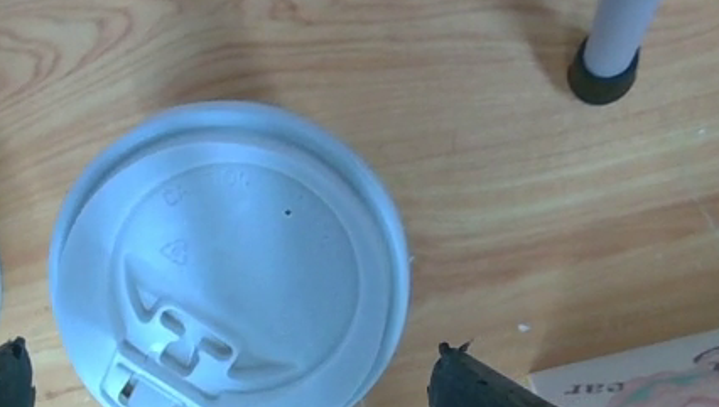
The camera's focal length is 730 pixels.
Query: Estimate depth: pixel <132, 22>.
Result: Looks like 24.9 centimetres.
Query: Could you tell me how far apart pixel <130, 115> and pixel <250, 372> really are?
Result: The distance is about 12.3 centimetres.
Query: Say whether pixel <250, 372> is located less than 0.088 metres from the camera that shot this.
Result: No.
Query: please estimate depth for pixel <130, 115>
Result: Looks like 25.7 centimetres.
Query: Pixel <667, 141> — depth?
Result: About 27.1 centimetres from the camera.
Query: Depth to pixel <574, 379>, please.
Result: Somewhere near 28.1 centimetres.
